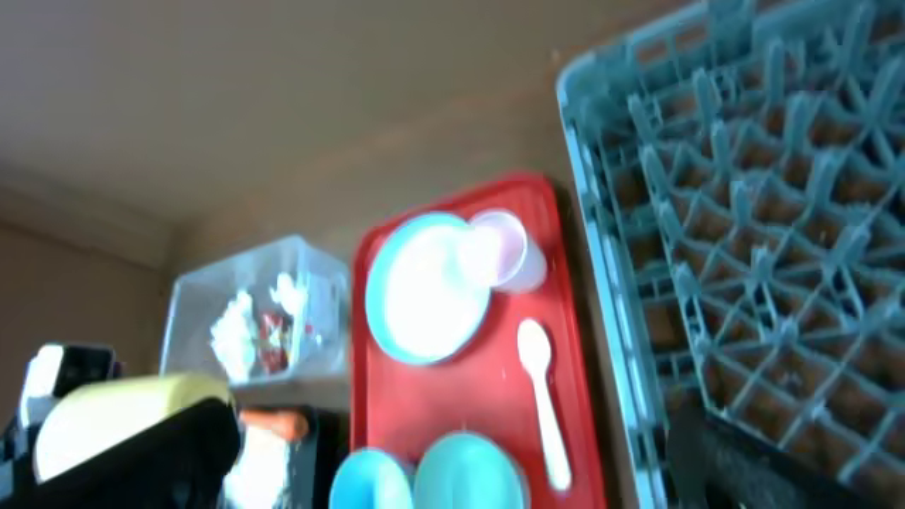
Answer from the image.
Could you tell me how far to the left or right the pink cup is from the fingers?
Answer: right by 1.9 inches
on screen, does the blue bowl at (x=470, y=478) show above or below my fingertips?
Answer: below
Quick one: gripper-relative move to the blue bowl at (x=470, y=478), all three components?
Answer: right by 0.8 inches, down by 13.0 inches, forward by 10.1 inches
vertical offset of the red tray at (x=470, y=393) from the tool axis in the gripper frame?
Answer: down by 10.9 inches
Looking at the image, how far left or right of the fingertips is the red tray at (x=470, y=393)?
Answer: right by 0.9 inches
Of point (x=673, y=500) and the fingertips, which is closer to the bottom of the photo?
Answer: point (x=673, y=500)
